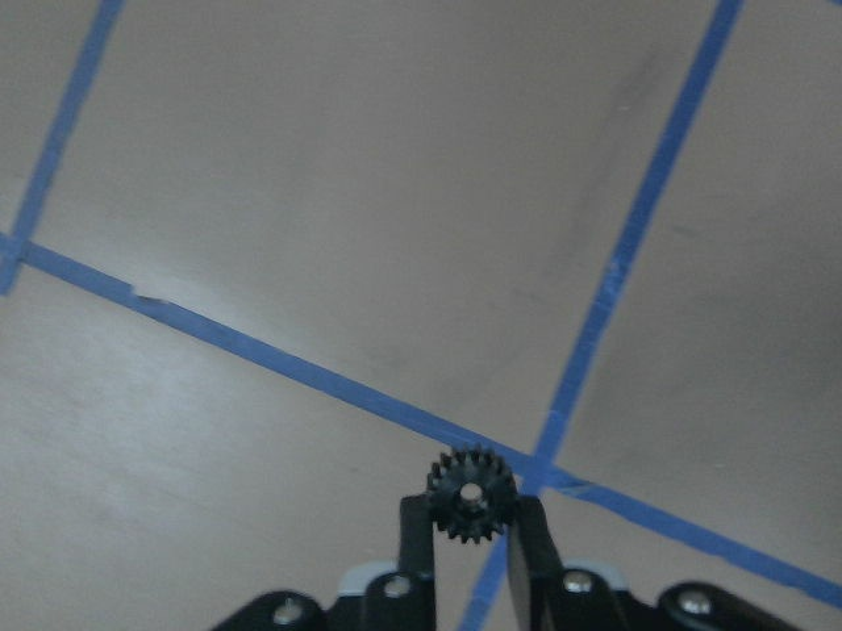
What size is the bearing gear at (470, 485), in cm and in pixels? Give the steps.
Real span ≈ 2.3 cm
Opposite edges: (466, 448), (477, 541)
Span in the image = √((477 - 466)² + (541 - 448)²) = 94 px
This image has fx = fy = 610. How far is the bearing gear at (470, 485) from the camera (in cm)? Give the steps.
Depth = focal length × real span / span in the image = 610 × 2.3 / 94 = 14.9 cm
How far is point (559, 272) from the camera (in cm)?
26.3
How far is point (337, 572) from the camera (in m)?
0.270
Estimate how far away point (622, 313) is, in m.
0.263
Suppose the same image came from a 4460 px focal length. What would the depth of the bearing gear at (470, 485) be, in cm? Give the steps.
Depth = focal length × real span / span in the image = 4460 × 2.3 / 94 = 109.1 cm
